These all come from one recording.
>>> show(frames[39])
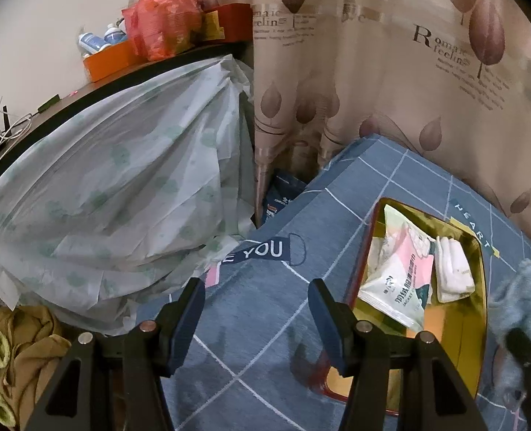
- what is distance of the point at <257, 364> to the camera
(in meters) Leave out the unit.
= 0.180
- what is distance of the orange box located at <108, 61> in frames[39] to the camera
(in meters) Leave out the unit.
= 0.458
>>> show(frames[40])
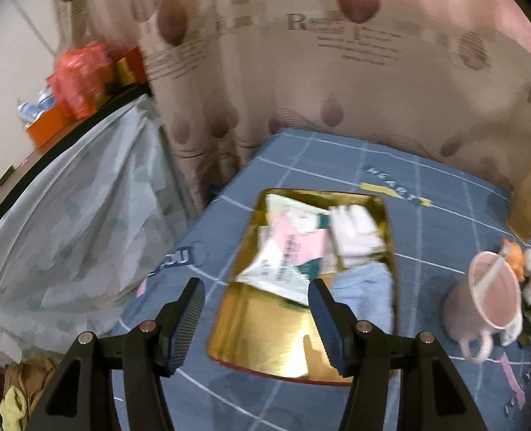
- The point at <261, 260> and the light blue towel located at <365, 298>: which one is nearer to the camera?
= light blue towel located at <365, 298>
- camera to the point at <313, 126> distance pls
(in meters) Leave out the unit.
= 0.516
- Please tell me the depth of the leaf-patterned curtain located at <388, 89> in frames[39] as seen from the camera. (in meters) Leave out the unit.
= 0.396
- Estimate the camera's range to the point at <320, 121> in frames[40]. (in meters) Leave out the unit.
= 0.496
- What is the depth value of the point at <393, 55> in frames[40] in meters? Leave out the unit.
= 0.291
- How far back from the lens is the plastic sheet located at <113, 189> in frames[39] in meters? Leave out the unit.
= 0.452
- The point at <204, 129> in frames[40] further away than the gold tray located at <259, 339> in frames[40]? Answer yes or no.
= yes
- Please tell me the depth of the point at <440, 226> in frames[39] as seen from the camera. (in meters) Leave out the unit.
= 0.238
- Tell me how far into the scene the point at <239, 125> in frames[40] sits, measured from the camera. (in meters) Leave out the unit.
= 0.536
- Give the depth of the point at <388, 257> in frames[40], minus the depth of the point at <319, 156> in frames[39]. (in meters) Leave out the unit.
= -0.361
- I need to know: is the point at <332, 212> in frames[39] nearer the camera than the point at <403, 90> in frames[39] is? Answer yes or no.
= yes
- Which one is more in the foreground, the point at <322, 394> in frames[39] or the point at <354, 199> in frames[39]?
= point at <322, 394> in frames[39]
